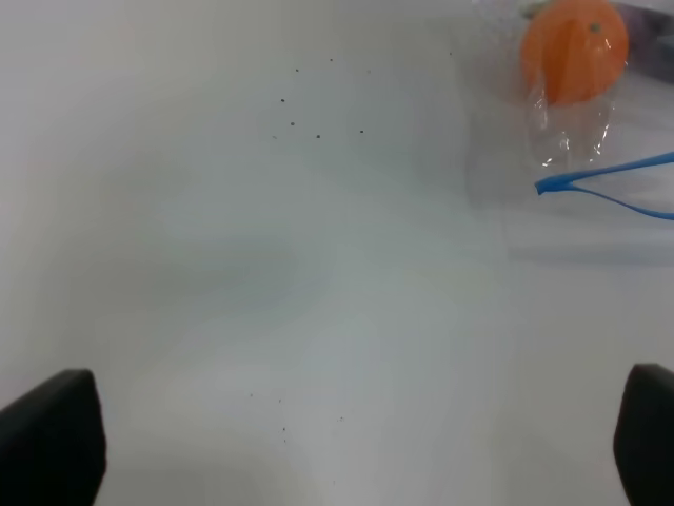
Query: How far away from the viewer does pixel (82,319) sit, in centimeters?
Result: 39.9
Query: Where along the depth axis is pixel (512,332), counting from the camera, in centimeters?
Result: 39.6
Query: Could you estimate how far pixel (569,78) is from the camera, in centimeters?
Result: 44.6
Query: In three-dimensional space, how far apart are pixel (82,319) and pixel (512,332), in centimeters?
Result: 26.6
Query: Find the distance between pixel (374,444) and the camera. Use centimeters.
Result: 36.1
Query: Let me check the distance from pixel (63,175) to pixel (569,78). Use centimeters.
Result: 36.1
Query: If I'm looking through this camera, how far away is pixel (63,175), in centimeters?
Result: 45.7
